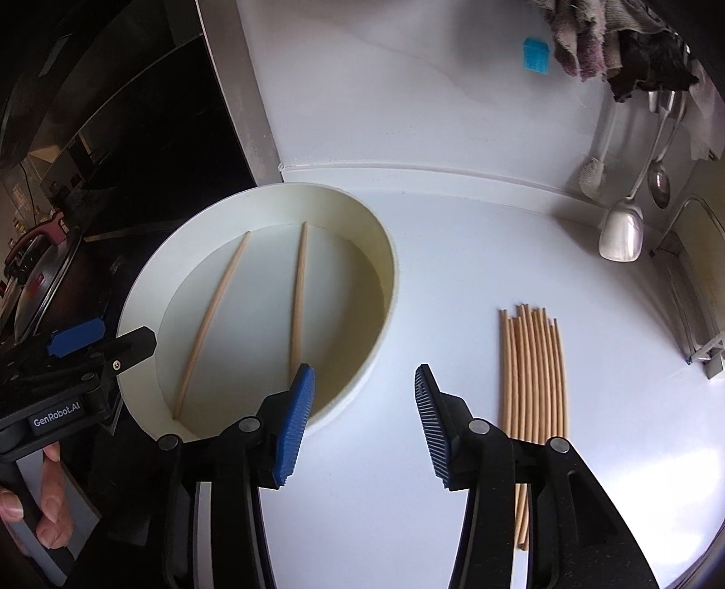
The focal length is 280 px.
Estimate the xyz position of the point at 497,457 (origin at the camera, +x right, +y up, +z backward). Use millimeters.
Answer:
(36, -41, -62)

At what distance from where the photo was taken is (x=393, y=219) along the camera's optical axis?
35.9 cm

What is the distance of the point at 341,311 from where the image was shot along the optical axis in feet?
0.84

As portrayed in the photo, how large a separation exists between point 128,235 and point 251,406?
0.57 m

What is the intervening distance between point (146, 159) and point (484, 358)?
55.7cm

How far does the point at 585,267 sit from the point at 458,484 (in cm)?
37.1

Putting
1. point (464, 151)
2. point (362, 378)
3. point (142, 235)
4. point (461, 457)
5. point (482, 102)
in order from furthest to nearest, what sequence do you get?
1. point (142, 235)
2. point (464, 151)
3. point (482, 102)
4. point (362, 378)
5. point (461, 457)

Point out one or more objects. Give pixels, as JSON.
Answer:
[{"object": "tray", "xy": [384, 290]}]

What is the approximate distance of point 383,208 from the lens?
0.37 metres

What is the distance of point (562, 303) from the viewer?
0.27 meters

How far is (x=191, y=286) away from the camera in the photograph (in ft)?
0.97

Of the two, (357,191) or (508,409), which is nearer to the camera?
(508,409)

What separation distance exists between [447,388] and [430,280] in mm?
120

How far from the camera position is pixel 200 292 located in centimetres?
28.9

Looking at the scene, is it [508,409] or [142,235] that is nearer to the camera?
[508,409]

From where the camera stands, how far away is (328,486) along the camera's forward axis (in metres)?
0.20

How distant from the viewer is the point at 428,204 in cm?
37.2

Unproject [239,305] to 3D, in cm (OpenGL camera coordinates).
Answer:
(-13.0, 0.3, -27.3)
